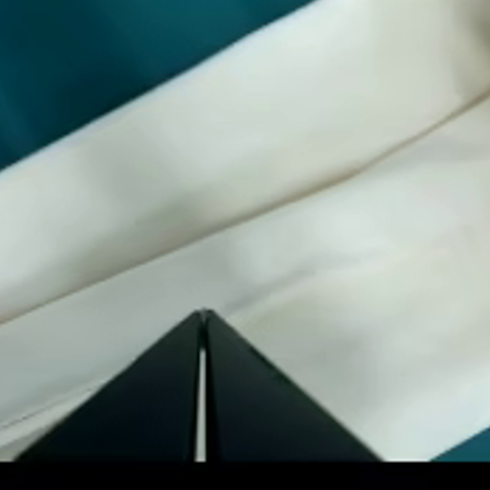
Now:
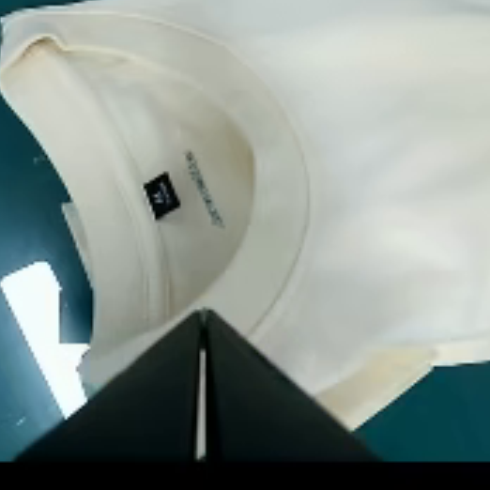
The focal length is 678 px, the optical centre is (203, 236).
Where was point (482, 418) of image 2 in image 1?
out of view
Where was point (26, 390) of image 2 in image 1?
out of view
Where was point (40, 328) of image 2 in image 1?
out of view
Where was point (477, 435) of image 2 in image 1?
out of view
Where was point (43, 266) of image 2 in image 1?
out of view
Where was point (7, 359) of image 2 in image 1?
out of view
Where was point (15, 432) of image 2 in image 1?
out of view
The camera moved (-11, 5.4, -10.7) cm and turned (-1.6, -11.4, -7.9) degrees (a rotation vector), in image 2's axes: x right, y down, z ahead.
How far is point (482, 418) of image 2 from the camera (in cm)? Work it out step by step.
Same point in image 1: out of view, so can't triangulate
Depth ≈ 34.6 cm
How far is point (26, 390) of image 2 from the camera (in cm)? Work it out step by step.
Same point in image 1: out of view, so can't triangulate
Depth ≈ 32.2 cm
